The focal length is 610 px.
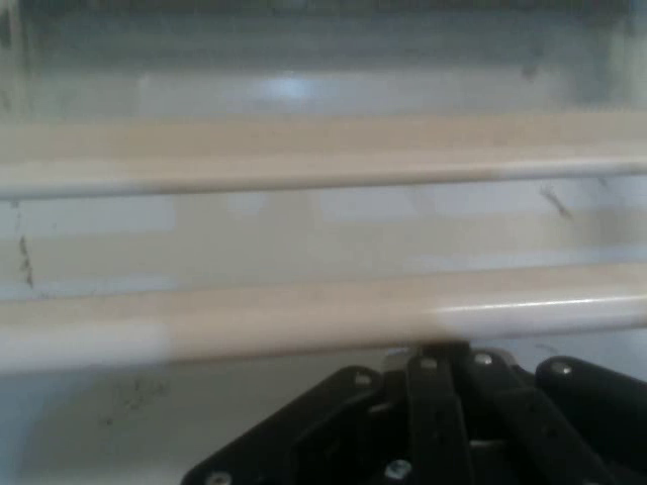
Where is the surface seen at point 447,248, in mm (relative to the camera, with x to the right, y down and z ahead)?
(65, 3, 323)

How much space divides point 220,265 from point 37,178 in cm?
16.9

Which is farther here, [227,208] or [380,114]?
[380,114]

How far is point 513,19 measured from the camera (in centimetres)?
40.8

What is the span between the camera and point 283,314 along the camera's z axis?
16.3 cm

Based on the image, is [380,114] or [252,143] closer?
[252,143]

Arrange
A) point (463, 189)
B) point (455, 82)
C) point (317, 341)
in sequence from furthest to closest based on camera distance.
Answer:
point (455, 82), point (463, 189), point (317, 341)

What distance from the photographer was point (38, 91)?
13.61 inches

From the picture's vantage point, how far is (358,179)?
0.146m

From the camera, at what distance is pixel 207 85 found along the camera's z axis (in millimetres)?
361

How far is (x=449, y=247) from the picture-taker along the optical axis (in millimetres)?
323

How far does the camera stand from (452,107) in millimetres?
371

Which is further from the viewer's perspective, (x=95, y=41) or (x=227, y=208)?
(x=95, y=41)

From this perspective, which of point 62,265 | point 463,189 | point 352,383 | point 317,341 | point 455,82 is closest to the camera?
point 352,383

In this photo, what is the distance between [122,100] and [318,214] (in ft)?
0.433

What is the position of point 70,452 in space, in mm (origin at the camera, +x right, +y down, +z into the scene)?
(-104, 87, 254)

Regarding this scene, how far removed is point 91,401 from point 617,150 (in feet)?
0.737

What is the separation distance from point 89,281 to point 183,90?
12.8 cm

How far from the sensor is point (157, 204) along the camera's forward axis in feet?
1.041

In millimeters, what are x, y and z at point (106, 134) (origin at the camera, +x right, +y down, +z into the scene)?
(-52, -26, 147)

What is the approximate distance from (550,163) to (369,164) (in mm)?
46

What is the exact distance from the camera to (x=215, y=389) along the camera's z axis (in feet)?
0.893

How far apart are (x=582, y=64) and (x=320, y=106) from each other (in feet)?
0.576
